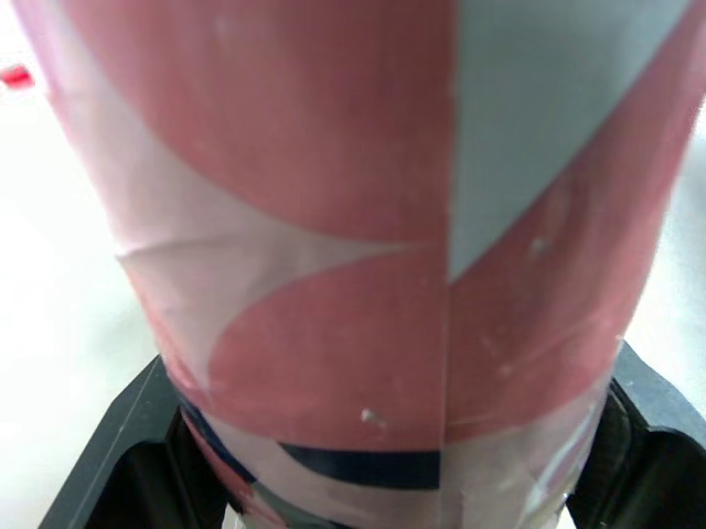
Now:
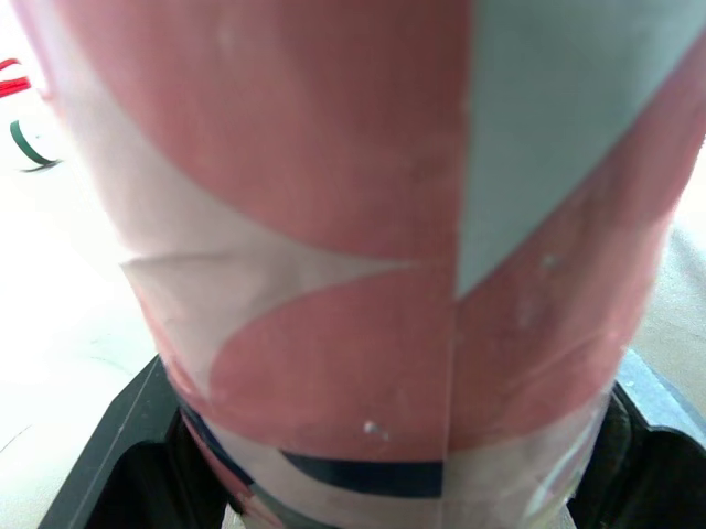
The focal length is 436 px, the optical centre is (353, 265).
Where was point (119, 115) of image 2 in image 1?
moved
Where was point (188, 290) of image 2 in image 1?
moved
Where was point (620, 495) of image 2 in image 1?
on the gripper
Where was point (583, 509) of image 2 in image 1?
on the gripper
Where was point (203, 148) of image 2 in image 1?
moved
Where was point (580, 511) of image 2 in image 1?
on the gripper
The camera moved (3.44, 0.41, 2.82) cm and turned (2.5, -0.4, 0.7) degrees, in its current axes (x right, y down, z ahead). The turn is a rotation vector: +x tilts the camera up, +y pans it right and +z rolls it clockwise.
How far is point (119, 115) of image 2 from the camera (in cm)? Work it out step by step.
Same point in image 1: it moved, so can't triangulate
Depth: about 4.6 cm
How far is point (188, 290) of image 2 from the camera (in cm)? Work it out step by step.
Same point in image 1: it moved, so can't triangulate
Depth: about 5.4 cm
